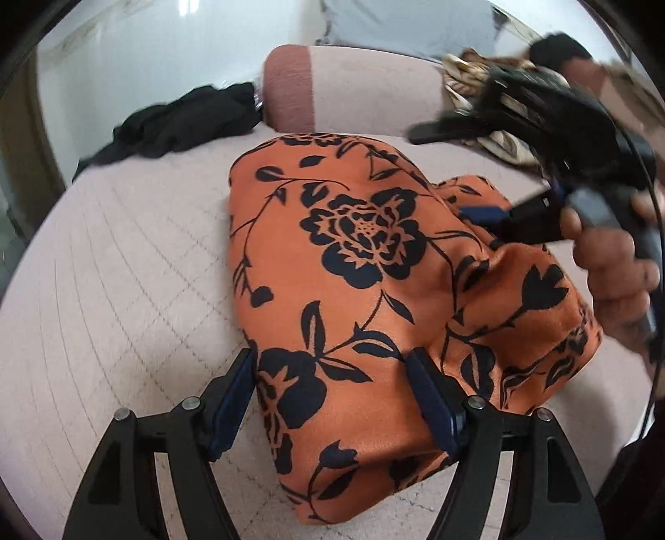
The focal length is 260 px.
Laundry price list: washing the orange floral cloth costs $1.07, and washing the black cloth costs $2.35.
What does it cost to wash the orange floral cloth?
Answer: $1.07
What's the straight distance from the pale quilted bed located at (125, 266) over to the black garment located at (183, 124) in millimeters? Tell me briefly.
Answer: ~359 millimetres
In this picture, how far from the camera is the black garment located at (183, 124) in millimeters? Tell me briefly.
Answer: Depth: 370 millimetres.
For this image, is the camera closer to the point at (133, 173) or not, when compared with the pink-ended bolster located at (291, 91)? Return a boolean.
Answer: true
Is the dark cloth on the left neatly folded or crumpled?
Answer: It is crumpled in a loose heap.
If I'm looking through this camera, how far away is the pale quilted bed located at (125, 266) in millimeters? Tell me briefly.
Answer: Maybe 191 millimetres.
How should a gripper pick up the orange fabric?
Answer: Pinch a raised fold gently and lift slowly so the fabric doesn't slip or snag.
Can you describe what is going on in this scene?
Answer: An orange cloth with a black floral print lies on a pale quilted surface, with black gripper jaws reaching in from the bottom. A hand on the right holds another black gripping tool by the cloth. Behind it are a crumpled black cloth, a bolster, a grey cushion and a patterned beige cloth.
